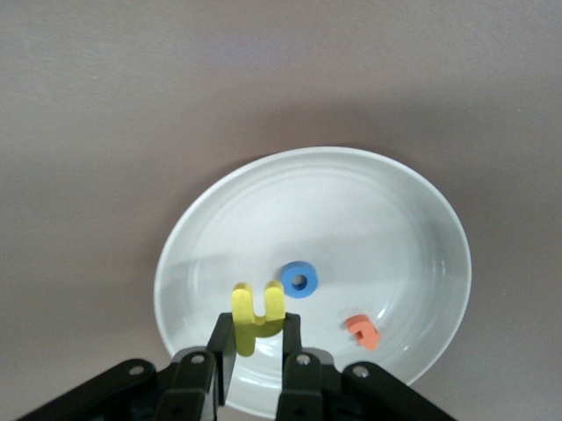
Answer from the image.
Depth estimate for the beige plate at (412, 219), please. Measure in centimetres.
21.4
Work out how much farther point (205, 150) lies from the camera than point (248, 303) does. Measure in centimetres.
5.5
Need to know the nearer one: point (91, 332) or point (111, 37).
point (111, 37)
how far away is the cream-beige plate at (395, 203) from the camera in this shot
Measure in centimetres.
21.0
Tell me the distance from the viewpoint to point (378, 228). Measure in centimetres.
22.0
